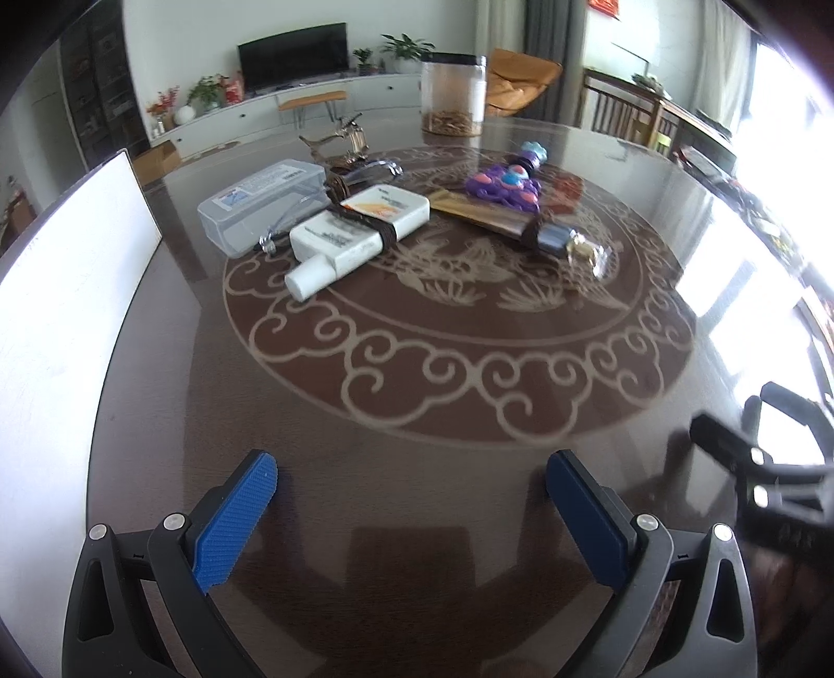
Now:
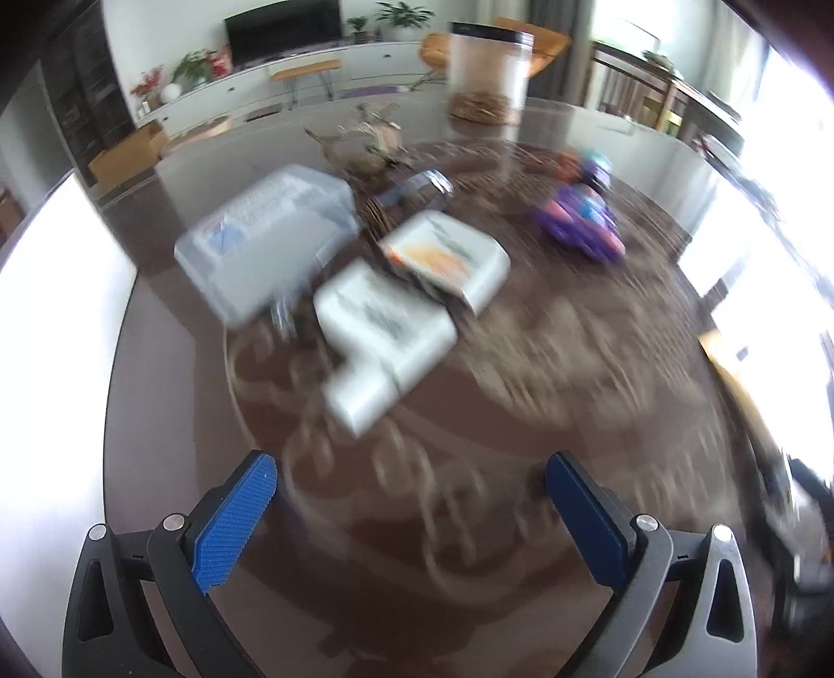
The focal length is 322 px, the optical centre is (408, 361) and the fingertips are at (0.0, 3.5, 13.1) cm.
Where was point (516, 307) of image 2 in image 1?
[442, 243]
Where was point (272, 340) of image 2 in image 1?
[258, 262]
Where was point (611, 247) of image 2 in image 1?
[525, 199]
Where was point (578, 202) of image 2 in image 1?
[501, 173]
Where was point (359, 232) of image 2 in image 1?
[328, 196]
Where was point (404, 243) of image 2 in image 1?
[356, 199]
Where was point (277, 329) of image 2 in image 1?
[263, 253]
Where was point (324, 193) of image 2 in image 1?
[306, 173]
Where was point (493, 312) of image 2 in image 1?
[422, 245]
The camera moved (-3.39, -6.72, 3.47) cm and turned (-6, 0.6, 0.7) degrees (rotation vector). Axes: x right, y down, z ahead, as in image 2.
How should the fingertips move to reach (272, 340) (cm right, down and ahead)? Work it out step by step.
In image 1: (258, 262)
Lens distortion: too large to triangulate
Depth by eye ≈ 13.6 cm
Right of the camera ≈ -6.1 cm
Down from the camera ≈ -0.9 cm
Offset = (right, down, depth) - fingertips = (-6.1, -0.9, 13.6) - (0.0, 3.5, 13.1) = (-6.1, -4.4, 0.5) cm
Is that point where the fingertips would close? no
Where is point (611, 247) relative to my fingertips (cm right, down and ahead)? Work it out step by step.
In image 1: (525, 199)
Lens distortion: too large to triangulate
Depth by eye ≈ 15.2 cm
Right of the camera ≈ 11.9 cm
Down from the camera ≈ -6.6 cm
Offset = (right, down, depth) - fingertips = (11.9, -6.6, 15.2) - (0.0, 3.5, 13.1) = (11.9, -10.1, 2.1) cm
Is that point where the fingertips would close? no
